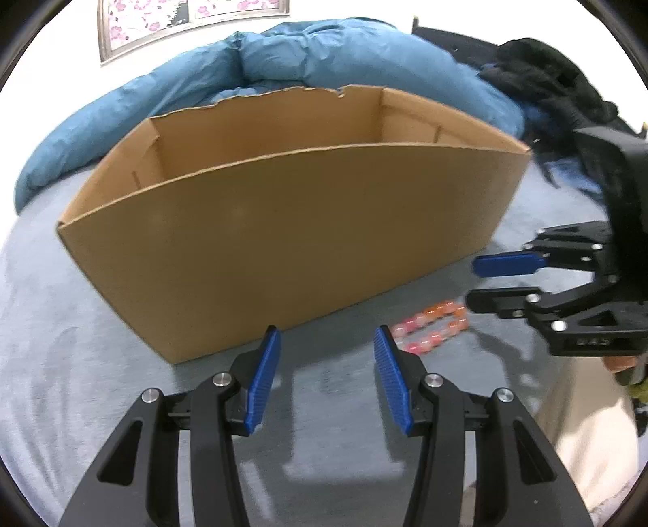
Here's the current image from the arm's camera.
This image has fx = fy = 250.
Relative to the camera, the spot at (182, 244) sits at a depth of 0.077 meters.
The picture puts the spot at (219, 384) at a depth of 0.070 meters.
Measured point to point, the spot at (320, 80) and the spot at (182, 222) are 0.465 meters apart.
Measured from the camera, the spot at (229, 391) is 0.069 meters away.
